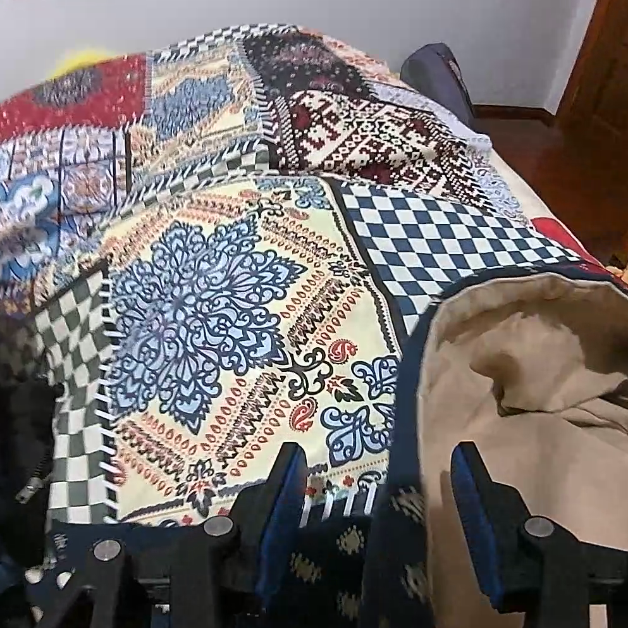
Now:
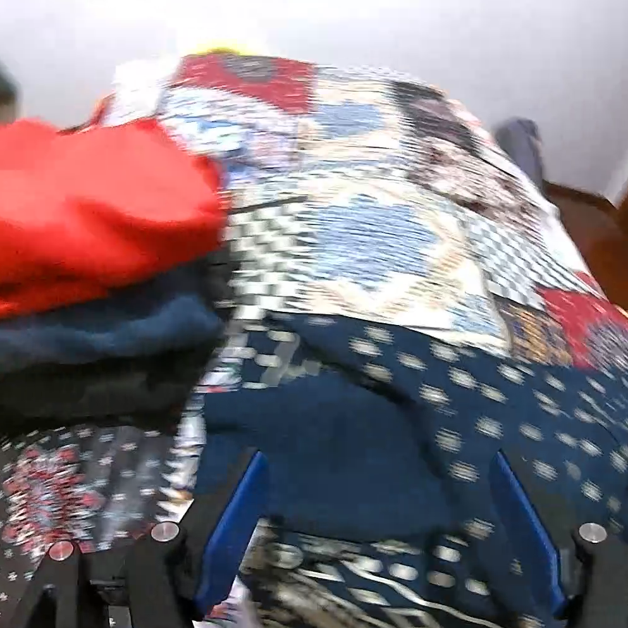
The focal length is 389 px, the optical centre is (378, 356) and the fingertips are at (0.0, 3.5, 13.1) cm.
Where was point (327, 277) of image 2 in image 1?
[134, 405]
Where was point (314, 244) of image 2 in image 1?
[119, 341]
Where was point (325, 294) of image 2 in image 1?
[134, 440]
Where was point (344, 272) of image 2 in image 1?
[153, 391]
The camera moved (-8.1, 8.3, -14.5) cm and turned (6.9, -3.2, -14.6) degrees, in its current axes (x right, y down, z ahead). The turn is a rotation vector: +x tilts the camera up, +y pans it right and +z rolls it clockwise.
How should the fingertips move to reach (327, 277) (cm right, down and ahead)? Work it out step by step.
Match in image 1: (134, 405)
Lens distortion: too large to triangulate
Depth ≈ 32.6 cm
Right of the camera = (x - centre x) × depth / focal length = (327 - 378) × 32.6 / 389 = -4.3 cm
Down from the camera = (y - centre y) × depth / focal length = (277 - 356) × 32.6 / 389 = -6.6 cm
From the fingertips = (right, down, depth) - fingertips = (-4.3, -6.6, 32.6) - (0.0, 3.5, 13.1) = (-4.3, -10.1, 19.5) cm
Between the fingers? no
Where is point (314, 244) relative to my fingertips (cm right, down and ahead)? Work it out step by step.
Match in image 1: (119, 341)
Lens distortion: too large to triangulate
Depth ≈ 35.0 cm
Right of the camera ≈ -5.9 cm
Down from the camera ≈ -10.4 cm
From the fingertips = (right, down, depth) - fingertips = (-5.9, -10.4, 35.0) - (0.0, 3.5, 13.1) = (-5.9, -13.9, 21.9) cm
Between the fingers? no
